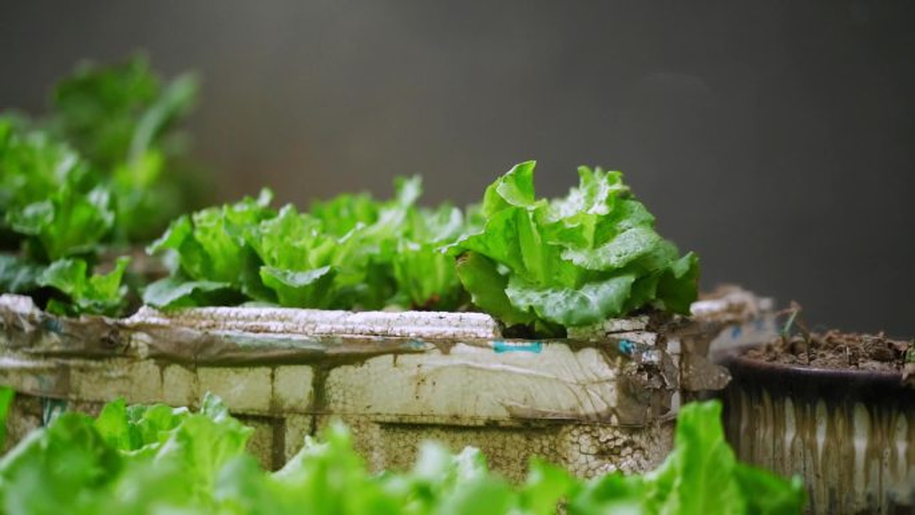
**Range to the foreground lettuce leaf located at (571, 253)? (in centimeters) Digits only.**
113.2

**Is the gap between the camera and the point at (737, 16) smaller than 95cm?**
no

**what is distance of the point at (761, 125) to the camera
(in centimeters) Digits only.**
164.8

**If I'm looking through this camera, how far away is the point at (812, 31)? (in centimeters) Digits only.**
157.2

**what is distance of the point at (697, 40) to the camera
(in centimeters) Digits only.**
167.6

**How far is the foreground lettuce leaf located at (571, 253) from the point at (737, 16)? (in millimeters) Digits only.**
625

